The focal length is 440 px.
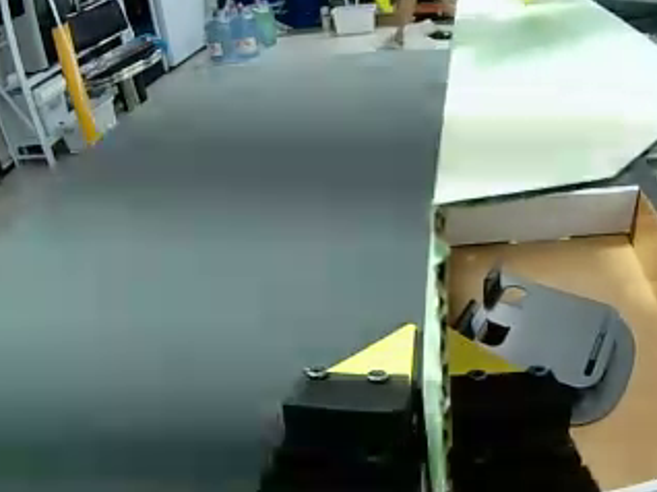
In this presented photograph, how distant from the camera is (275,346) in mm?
257

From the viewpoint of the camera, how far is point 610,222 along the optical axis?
0.248m

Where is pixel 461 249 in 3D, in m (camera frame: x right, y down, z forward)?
(0.089, 0.003, 0.284)

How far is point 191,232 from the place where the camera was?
0.362 metres

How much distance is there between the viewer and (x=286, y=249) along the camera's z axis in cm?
32.4

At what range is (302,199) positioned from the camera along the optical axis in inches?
14.53

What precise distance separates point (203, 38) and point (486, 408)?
472.9 centimetres

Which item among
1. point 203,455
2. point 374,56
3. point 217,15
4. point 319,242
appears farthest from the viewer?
point 217,15

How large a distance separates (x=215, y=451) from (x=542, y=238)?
243 millimetres

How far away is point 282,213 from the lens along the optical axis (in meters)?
0.359

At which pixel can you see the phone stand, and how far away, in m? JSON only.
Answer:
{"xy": [560, 335], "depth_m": 0.191}

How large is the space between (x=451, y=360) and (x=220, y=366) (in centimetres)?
19.2

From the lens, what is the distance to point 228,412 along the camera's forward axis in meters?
0.227

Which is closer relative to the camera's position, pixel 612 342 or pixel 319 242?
pixel 612 342

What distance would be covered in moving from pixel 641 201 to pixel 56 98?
3256 mm

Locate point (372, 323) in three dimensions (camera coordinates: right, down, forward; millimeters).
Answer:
(25, 46, 257)

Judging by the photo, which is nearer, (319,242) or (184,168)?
(319,242)

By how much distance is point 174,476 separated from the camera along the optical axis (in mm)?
200
